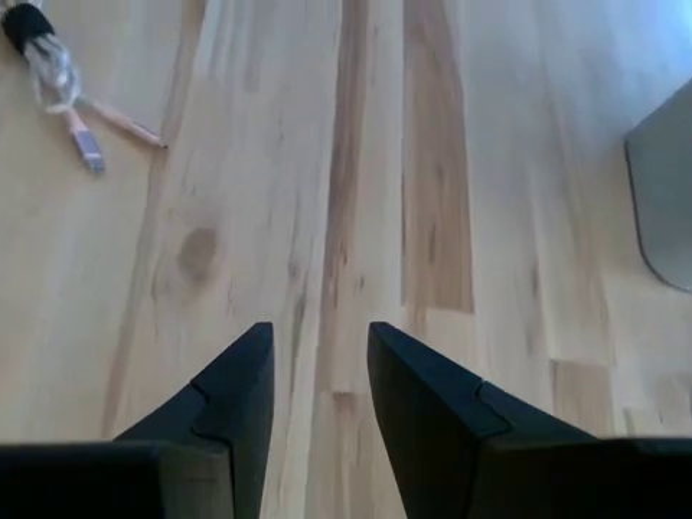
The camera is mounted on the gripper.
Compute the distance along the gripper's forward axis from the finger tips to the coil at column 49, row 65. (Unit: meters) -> 0.163 meters
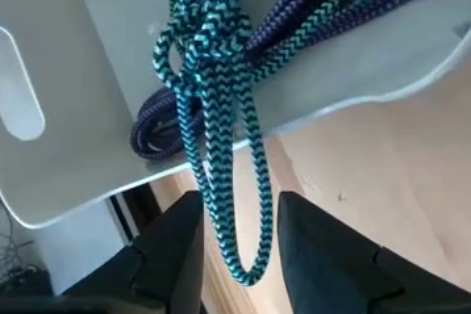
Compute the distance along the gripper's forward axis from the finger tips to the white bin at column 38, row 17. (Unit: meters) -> 0.123 meters
